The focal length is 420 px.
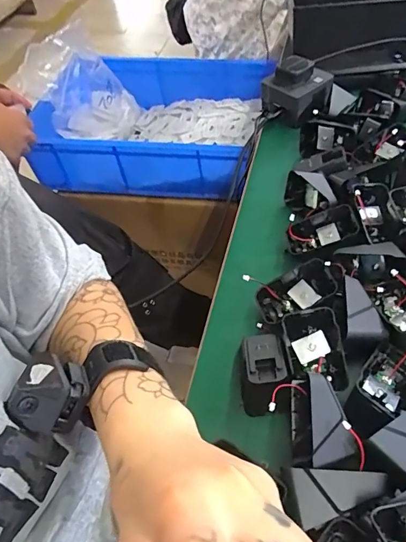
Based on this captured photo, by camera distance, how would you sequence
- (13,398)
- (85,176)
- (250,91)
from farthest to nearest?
(250,91) > (85,176) > (13,398)

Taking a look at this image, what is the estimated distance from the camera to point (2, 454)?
23.3 centimetres

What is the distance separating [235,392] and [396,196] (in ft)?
0.83

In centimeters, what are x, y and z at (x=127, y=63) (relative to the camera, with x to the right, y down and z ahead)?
(-19.8, -56.2, 121.6)

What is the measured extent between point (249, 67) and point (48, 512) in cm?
112.5

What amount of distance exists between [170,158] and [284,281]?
64.1 cm

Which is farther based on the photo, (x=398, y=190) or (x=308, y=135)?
(x=308, y=135)

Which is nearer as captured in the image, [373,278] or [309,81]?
[373,278]

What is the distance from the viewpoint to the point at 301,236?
41.9 centimetres

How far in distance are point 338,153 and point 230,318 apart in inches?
9.31

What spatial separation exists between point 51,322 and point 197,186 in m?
0.69

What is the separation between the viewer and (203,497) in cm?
16.4

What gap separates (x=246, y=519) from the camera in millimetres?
160

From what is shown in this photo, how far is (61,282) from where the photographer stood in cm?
33.2

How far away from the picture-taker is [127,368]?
11.10 inches

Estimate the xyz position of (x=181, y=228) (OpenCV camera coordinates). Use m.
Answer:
(-0.049, -0.103, 1.076)

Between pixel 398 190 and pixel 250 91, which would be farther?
pixel 250 91

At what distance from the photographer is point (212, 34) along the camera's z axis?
1153 millimetres

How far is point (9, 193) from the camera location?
0.854 feet

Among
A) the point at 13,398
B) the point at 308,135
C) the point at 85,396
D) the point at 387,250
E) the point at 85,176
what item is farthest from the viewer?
the point at 85,176

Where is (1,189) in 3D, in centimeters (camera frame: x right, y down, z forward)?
(-11.3, -4.5, 25.8)

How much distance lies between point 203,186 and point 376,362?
72.2 cm

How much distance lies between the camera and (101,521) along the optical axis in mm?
328
